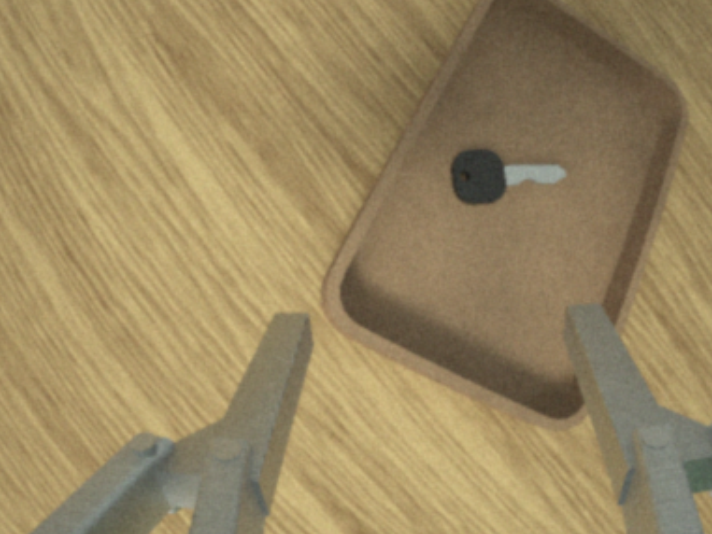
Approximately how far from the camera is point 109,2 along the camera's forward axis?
0.655 feet

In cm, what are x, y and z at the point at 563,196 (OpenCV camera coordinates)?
(8.3, -2.7, 22.1)

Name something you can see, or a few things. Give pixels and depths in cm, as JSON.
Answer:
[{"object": "key", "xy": [494, 176], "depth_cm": 21.2}, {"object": "tray", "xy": [527, 239], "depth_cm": 21.6}]

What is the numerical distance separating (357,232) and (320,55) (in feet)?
0.247

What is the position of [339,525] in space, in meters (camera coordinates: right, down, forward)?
(-0.008, 0.093, 0.195)

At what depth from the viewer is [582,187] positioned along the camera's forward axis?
0.223m

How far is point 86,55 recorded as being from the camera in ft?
0.644

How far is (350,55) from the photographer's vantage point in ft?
0.704

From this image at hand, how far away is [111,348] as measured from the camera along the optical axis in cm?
18.8

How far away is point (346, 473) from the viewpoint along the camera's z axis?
19.7 cm

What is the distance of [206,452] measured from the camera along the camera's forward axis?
9.1 cm

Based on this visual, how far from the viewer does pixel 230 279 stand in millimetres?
198
